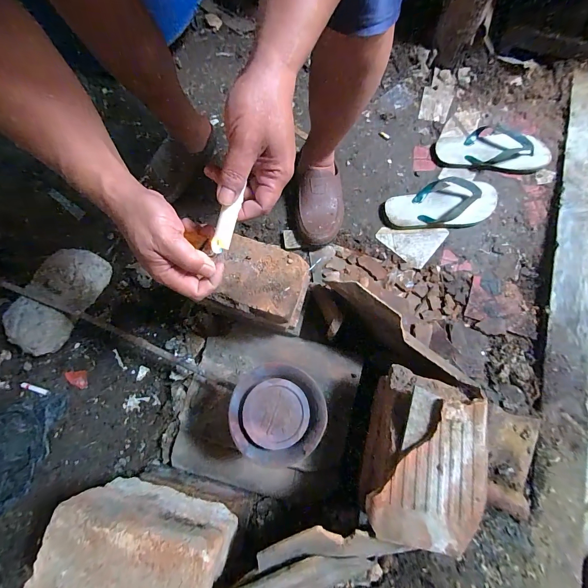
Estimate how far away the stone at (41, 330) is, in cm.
61.0
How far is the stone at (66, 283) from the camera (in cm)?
63.5
